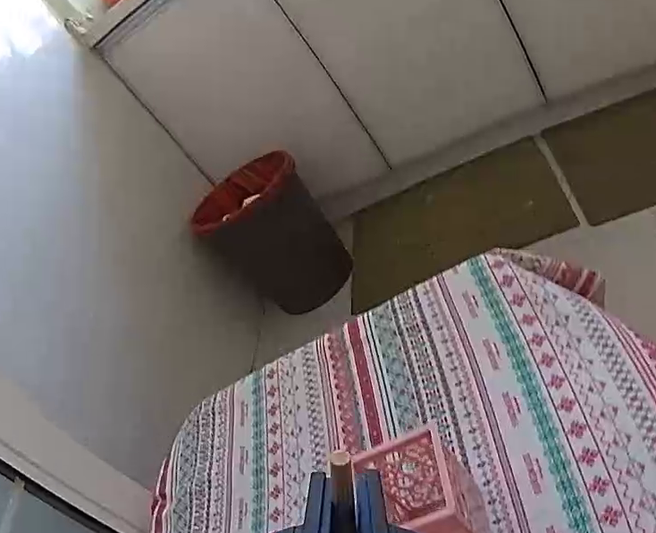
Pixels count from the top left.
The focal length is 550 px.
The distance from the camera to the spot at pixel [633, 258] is 83 centimeters.
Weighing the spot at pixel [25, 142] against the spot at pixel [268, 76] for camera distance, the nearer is the spot at pixel [25, 142].
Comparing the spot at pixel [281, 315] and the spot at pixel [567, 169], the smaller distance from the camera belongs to the spot at pixel [567, 169].
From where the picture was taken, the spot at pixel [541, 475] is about 41 centimeters away.
